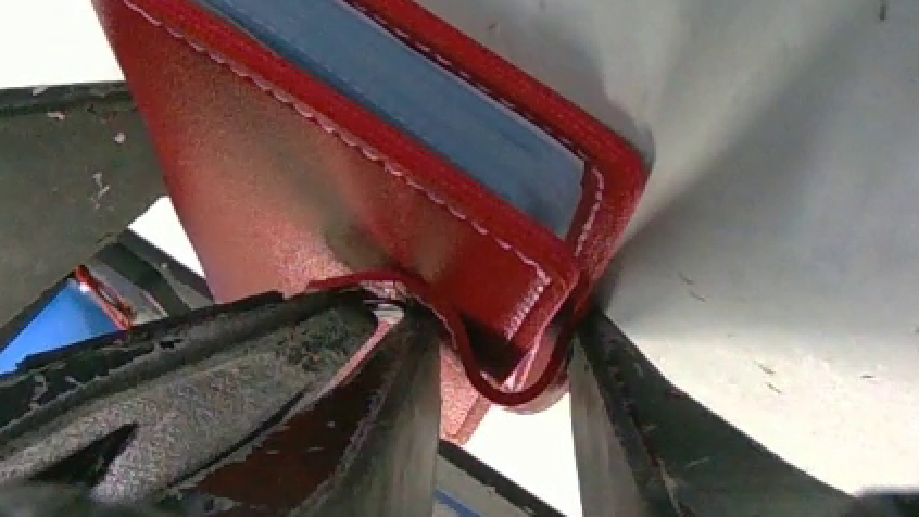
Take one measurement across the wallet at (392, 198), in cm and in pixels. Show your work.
Real size ≈ 7.1 cm
Edges: (95, 11), (579, 316)
Size in pixels = sqrt((579 - 95)^2 + (316 - 11)^2) = 572 px
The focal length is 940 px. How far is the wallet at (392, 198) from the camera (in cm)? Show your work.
Depth = focal length * real size / size in pixels = 940 * 7.1 / 572 = 11.7 cm
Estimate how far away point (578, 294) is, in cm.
11.6
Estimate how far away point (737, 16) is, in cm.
7.7
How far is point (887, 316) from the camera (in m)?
0.097
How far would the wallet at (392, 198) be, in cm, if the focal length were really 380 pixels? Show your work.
Depth = focal length * real size / size in pixels = 380 * 7.1 / 572 = 4.7 cm
